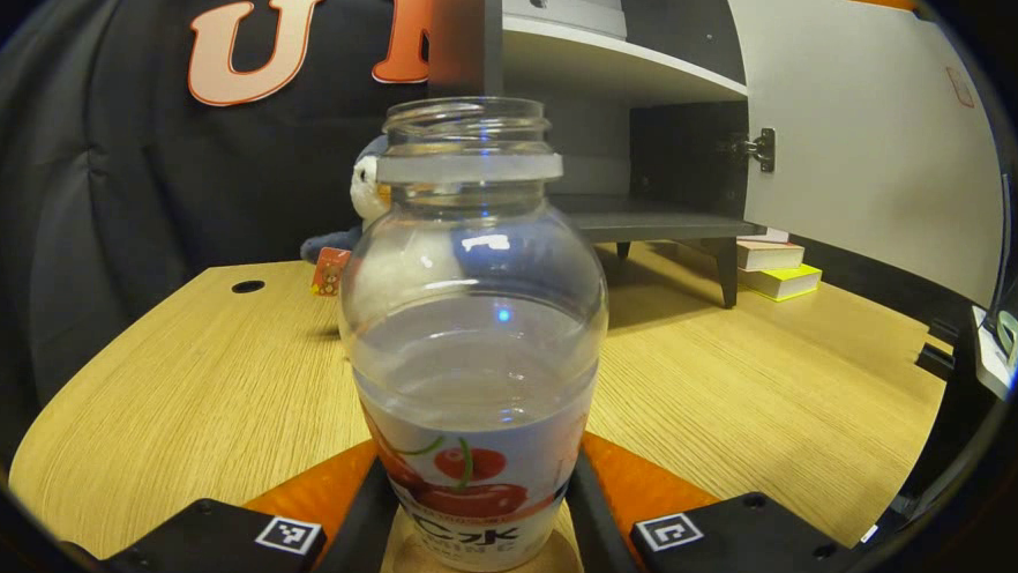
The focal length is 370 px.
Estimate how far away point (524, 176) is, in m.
0.076
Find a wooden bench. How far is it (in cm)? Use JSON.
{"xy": [225, 393], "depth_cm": 25.1}
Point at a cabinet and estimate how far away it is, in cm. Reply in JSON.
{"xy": [664, 98], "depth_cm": 41.8}
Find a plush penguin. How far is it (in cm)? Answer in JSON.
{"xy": [364, 196], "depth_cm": 29.6}
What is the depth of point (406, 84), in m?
0.592
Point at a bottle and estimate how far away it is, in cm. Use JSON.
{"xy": [474, 335], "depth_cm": 7.5}
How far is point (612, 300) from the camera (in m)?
0.453
